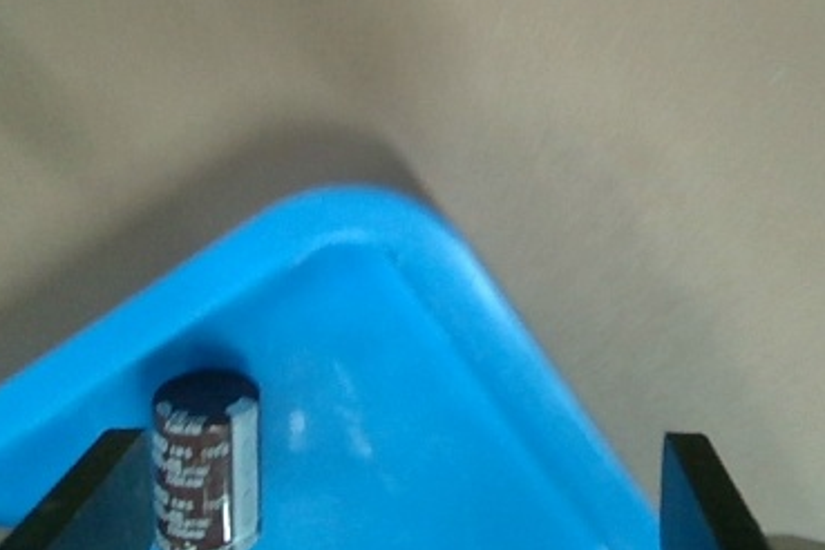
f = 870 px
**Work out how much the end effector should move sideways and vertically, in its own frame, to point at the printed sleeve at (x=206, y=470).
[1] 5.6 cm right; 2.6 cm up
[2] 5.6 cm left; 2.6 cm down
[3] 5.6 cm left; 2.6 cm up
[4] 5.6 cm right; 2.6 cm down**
2

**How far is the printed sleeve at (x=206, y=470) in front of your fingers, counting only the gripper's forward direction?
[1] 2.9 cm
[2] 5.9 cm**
2

